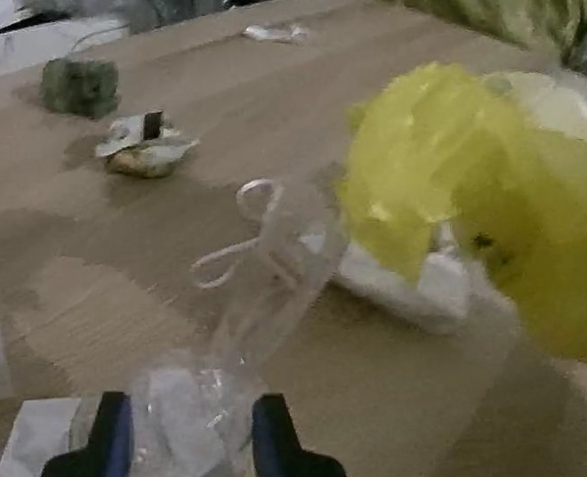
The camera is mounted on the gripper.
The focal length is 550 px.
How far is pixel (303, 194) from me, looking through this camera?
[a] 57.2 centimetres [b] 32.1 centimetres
[b]
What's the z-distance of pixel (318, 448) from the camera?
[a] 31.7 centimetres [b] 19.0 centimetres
[b]
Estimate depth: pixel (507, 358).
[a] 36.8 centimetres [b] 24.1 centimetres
[b]
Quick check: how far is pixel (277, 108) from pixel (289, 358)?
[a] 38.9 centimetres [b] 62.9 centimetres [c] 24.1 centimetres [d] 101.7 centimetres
[c]
